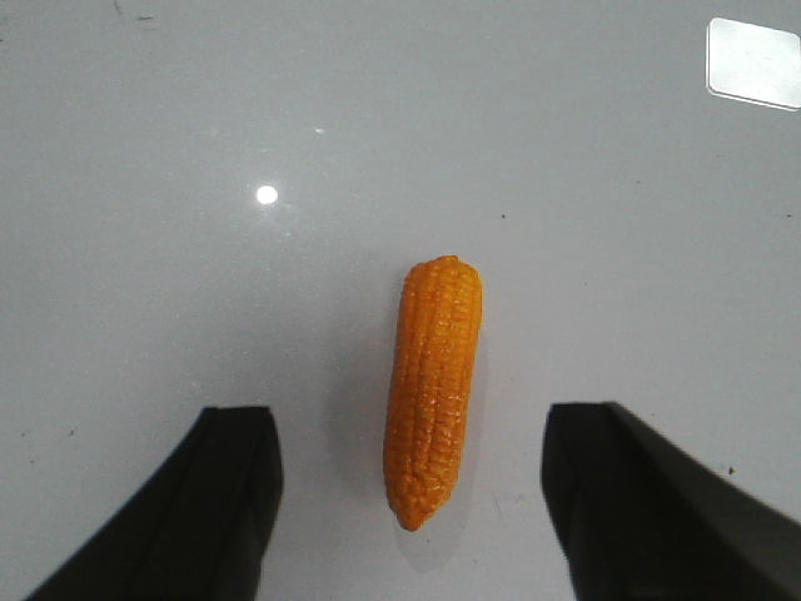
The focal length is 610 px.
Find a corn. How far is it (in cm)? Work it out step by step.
Position in the image: (437, 390)
Opposite edges: (410, 530), (449, 256)
Size in pixels = sqrt((449 - 410)^2 + (530 - 256)^2) = 277 px
Real size ≈ 13.7 cm
Distance from the camera = focal length * real size / size in pixels = 610 * 13.7 / 277 = 30.2 cm
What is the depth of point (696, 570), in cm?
7.4
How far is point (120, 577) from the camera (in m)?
0.072
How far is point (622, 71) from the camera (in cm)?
43.8
